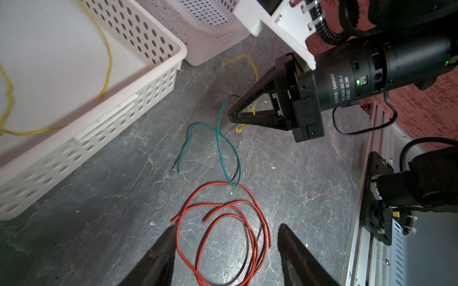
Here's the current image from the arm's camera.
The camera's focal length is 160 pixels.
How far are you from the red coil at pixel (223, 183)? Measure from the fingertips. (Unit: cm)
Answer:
15.1 cm
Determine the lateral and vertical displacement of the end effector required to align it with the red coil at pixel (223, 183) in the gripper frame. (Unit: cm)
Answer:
left 0.6 cm / down 7.6 cm
